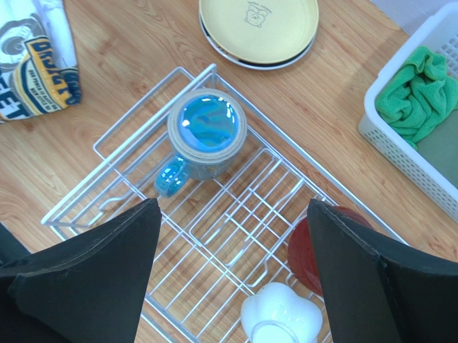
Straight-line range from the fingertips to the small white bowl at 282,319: 0.244m.
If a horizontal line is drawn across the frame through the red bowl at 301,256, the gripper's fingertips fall above it.
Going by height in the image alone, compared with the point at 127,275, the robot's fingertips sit higher.
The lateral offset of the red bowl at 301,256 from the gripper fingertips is 0.079m right.
